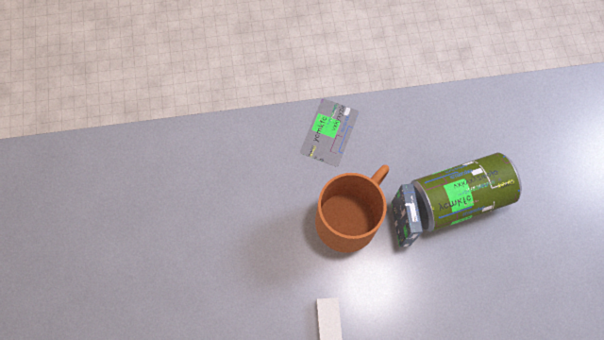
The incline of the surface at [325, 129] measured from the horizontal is 0 deg.
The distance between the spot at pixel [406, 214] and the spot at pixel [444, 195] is 5 cm.
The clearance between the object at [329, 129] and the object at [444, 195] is 10 cm.
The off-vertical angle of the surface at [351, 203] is 90 deg.
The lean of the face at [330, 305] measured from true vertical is 90 deg.
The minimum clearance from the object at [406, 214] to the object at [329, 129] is 8 cm.
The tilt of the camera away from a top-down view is 19 deg.
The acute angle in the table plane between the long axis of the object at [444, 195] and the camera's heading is 67 deg.
